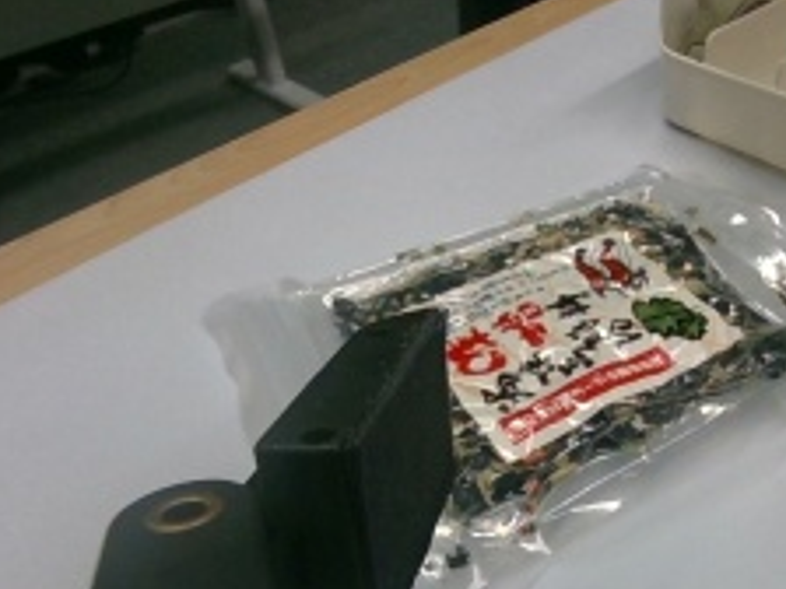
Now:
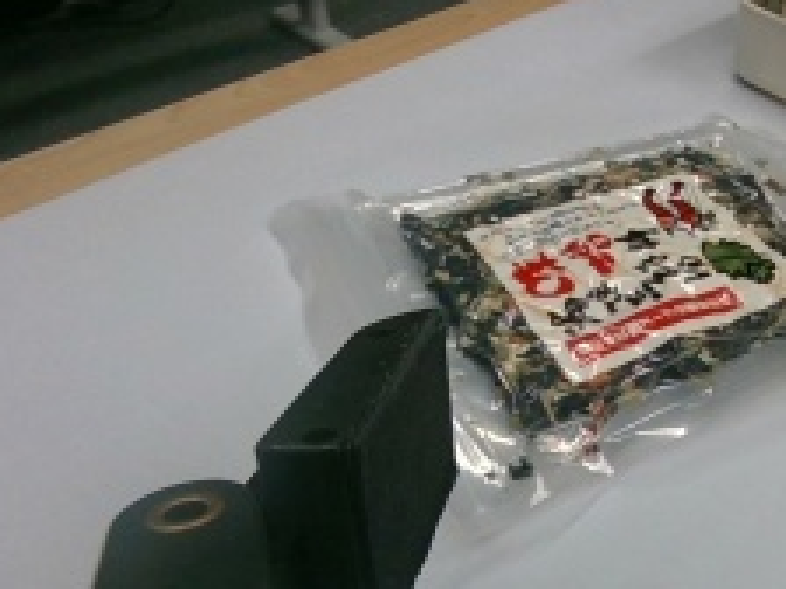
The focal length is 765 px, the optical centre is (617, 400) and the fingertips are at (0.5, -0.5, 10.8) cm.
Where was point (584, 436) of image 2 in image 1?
[519, 517]
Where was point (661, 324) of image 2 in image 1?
[593, 393]
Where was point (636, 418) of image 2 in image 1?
[573, 493]
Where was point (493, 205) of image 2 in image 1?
[424, 281]
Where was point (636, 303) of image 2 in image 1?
[569, 372]
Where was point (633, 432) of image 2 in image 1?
[568, 509]
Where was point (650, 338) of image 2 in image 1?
[583, 409]
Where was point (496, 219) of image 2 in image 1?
[428, 296]
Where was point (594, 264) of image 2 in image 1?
[526, 335]
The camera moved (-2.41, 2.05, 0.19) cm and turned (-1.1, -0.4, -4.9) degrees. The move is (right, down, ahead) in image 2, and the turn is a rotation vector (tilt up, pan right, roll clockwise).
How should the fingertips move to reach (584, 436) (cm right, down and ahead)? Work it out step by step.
In image 1: (519, 517)
Lens distortion: small
Without the rotation = (519, 517) rotated by (1.1, 0.4, 4.9) degrees = (516, 493)
Parallax in x = 516 - 584 = -68 px
Pixels from centre = 516 - 617 = -101 px
Depth = (focal length × move right - pixels from centre × move ahead) / parallax = (765 × (-2.41) - (-101) × 0.19) / (-68) = (-1843.65 - (-19.19)) / (-68) = -1824.46 / (-68) = 26.8 cm
Right of the camera = (x - centre x) × depth / focal length = (584 - 617) × 26.8 / 765 = -1.2 cm
Down from the camera = (y - centre y) × depth / focal length = (436 - 400) × 26.8 / 765 = 1.3 cm
Offset = (right, down, depth) - fingertips = (-1.2, 1.3, 26.8) - (0.5, -0.5, 10.8) = (-1.7, 1.8, 16.0) cm
If I closed now, would that point be between the fingertips? no
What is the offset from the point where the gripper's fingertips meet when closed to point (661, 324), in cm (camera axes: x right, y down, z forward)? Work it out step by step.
In image 1: (593, 393)
Lens distortion: small
Without the rotation = (593, 393) rotated by (1.1, 0.4, 4.9) degrees = (600, 377)
Parallax in x = 600 - 661 = -61 px
Pixels from centre = 600 - 617 = -17 px
Depth = (focal length × move right - pixels from centre × move ahead) / parallax = (765 × (-2.41) - (-17) × 0.19) / (-61) = (-1843.65 - (-3.23)) / (-61) = -1840.42 / (-61) = 30.2 cm
Right of the camera = (x - centre x) × depth / focal length = (661 - 617) × 30.2 / 765 = 1.7 cm
Down from the camera = (y - centre y) × depth / focal length = (324 - 400) × 30.2 / 765 = -3.0 cm
Offset = (right, down, depth) - fingertips = (1.7, -3.0, 30.2) - (0.5, -0.5, 10.8) = (1.2, -2.5, 19.4) cm
If I closed now, would that point be between the fingertips? no
